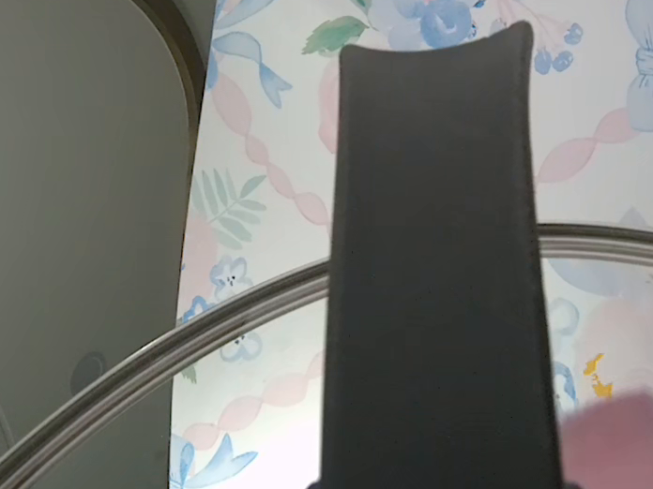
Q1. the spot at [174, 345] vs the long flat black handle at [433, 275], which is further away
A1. The spot at [174, 345].

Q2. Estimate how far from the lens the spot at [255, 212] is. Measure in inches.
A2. 33.6 inches.

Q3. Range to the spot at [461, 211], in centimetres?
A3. 10.1 centimetres.

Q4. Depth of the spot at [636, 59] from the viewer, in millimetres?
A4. 617 millimetres.

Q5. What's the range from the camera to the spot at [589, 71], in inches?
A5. 25.4 inches.

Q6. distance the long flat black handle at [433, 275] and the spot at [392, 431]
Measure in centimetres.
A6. 2.2 centimetres.

